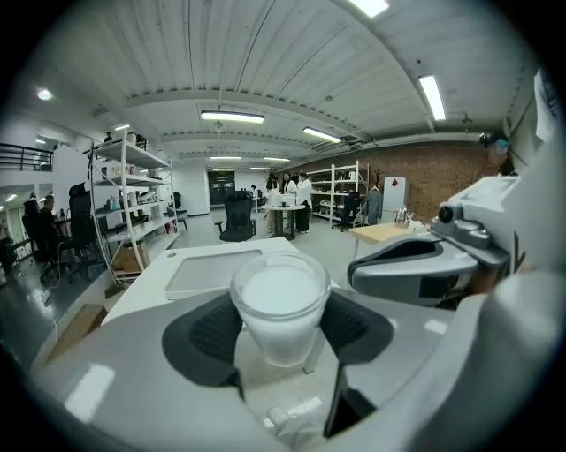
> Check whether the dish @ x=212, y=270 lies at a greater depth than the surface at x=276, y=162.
No.
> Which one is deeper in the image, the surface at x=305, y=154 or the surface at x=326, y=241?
The surface at x=305, y=154.
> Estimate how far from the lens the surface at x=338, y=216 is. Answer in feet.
10 feet.
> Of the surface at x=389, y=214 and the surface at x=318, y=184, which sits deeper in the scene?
The surface at x=318, y=184.
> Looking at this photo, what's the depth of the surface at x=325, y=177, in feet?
13 feet.
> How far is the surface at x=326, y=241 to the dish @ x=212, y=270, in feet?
8 feet.
